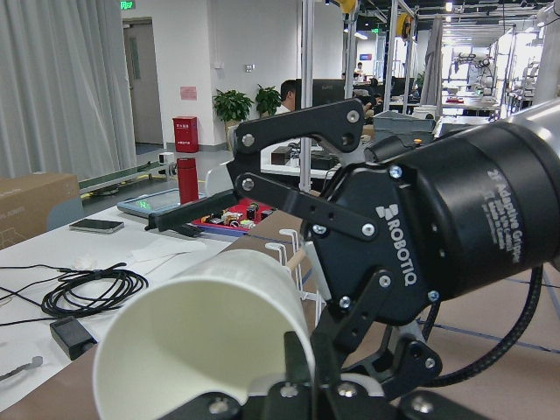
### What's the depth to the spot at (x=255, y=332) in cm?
Maybe 20.6 centimeters.

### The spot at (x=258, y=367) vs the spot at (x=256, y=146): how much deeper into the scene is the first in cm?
Close to 2.7 centimeters.

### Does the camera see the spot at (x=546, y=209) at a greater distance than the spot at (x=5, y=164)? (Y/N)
N

